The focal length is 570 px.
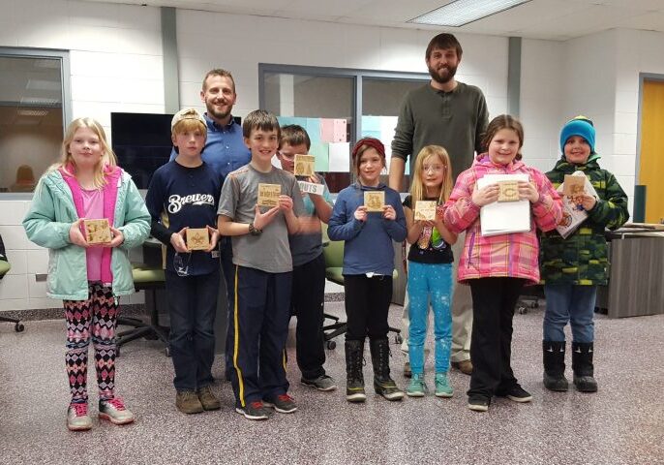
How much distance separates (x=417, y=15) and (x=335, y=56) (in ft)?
2.88

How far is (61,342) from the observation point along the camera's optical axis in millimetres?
4023

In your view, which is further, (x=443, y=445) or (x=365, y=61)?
(x=365, y=61)

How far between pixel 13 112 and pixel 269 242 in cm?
383

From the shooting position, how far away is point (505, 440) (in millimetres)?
2314

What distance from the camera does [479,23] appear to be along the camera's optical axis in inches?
224

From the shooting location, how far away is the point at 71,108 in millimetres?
4930

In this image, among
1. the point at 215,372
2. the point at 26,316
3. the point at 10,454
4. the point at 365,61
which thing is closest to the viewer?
the point at 10,454

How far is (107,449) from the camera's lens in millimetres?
2244

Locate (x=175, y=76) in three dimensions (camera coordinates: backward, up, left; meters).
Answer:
(-5.11, 1.41, 1.41)

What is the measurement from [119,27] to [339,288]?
3135mm

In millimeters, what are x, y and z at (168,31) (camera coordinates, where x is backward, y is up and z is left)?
(-5066, 1791, 1454)

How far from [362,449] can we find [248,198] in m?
1.14

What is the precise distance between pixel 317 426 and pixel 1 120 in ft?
14.1

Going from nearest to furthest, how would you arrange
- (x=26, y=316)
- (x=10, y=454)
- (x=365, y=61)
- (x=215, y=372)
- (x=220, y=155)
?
1. (x=10, y=454)
2. (x=220, y=155)
3. (x=215, y=372)
4. (x=26, y=316)
5. (x=365, y=61)

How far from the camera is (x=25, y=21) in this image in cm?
475

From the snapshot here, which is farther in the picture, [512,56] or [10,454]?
[512,56]

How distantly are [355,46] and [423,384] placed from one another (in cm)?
390

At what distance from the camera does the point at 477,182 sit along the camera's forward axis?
8.30 feet

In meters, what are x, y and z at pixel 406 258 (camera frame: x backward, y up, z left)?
(-2.98, -0.13, -0.39)

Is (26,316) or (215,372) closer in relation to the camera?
(215,372)

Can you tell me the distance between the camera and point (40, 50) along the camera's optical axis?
15.9 ft

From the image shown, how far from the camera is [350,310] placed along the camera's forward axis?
267cm
